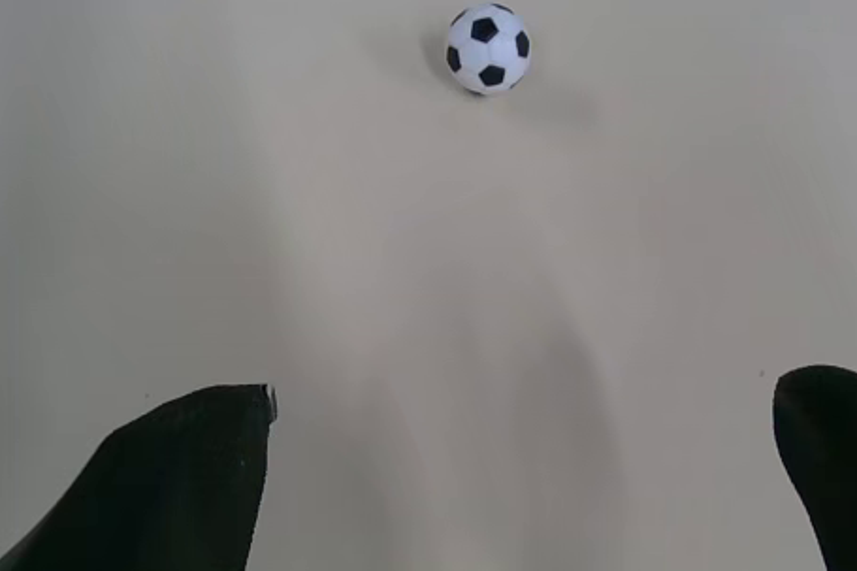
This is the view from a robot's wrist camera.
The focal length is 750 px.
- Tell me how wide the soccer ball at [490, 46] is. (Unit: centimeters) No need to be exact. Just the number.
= 2
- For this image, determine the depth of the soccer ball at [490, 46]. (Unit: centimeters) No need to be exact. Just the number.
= 18
